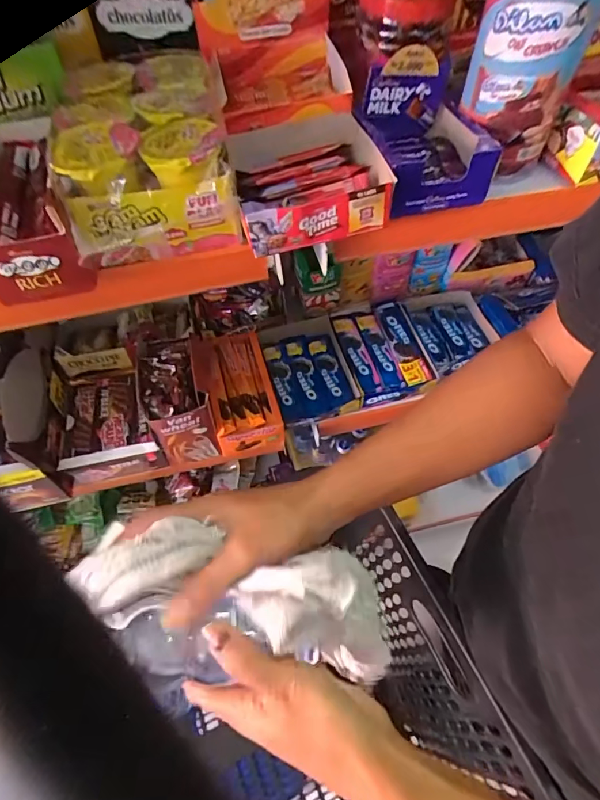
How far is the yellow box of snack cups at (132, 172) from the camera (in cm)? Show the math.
Opposite edges: (120, 60), (157, 258)
True size ≈ 19.2 cm
Size in pixels = √((157 - 120)² + (258 - 60)²) = 201 px
Focal length ≈ 450 px
Depth = focal length × true size / size in pixels = 450 × 19.2 / 201 = 43.0 cm
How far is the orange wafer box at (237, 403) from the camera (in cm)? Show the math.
Opposite edges: (220, 336), (257, 455)
True size ≈ 21.6 cm
Size in pixels = √((257 - 220)² + (455 - 336)²) = 125 px
Depth = focal length × true size / size in pixels = 450 × 21.6 / 125 = 77.8 cm
